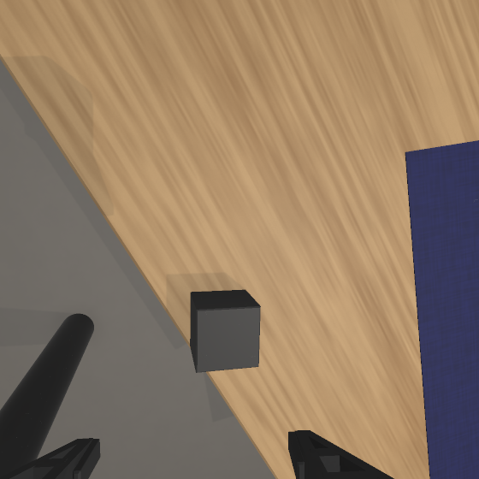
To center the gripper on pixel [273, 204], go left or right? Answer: right
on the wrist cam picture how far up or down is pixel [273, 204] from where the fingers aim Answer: up by 0.079 m
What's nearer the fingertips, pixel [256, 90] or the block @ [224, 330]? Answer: the block @ [224, 330]
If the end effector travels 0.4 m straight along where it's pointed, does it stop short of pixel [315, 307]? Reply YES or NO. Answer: NO
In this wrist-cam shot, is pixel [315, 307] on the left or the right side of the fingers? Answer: right
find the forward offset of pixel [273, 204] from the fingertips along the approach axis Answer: 0.159 m
